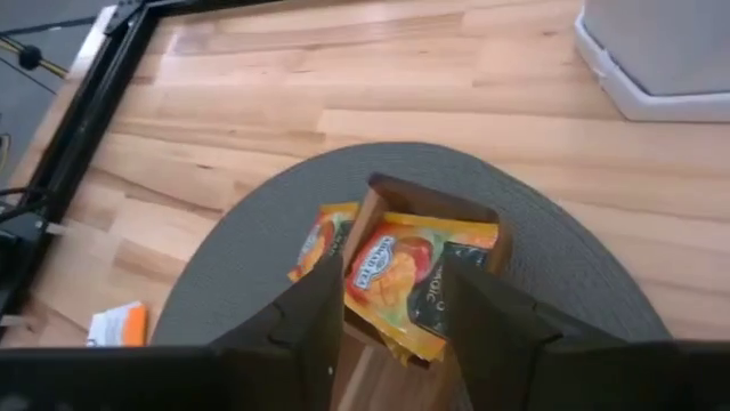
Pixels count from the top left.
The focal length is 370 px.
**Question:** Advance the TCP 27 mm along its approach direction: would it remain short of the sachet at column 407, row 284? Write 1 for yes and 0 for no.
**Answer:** 1

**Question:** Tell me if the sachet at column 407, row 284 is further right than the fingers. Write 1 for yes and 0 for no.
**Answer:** 1

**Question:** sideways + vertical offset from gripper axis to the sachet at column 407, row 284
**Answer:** 11 mm to the right, 42 mm down

